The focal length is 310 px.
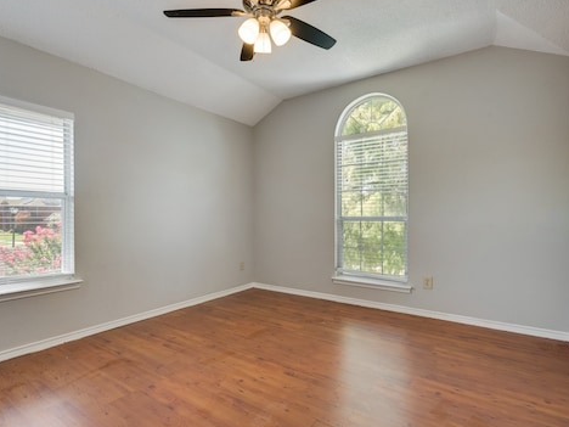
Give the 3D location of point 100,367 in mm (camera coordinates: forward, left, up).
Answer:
(2386, 1398, -1169)

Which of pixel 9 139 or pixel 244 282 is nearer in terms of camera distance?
pixel 9 139

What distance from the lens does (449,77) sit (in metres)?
3.26

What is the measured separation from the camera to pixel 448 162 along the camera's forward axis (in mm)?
3307

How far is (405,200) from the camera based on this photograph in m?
3.62

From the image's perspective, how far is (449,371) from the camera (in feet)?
7.45

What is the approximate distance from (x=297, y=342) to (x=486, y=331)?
1.82 meters

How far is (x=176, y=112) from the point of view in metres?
3.81

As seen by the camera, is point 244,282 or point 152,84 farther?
point 244,282

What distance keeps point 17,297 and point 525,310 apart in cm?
444

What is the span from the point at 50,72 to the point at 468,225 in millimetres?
4206

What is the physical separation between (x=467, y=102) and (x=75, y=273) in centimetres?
418

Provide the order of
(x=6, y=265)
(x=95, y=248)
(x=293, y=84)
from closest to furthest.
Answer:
(x=6, y=265)
(x=95, y=248)
(x=293, y=84)

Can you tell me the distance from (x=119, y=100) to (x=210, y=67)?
1.02 meters

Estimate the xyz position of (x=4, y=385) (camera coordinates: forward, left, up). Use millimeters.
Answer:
(2144, 1912, -1167)

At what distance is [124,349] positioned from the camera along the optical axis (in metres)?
2.70

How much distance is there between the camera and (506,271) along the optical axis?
3008 millimetres

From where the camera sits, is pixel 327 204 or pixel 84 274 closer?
pixel 84 274

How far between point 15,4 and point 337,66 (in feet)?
9.17

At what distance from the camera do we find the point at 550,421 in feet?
5.68

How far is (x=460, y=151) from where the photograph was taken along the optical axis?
3240 millimetres

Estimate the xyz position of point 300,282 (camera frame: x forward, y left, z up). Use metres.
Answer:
(4.40, -0.23, -0.97)

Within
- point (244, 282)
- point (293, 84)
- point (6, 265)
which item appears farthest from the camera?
point (244, 282)
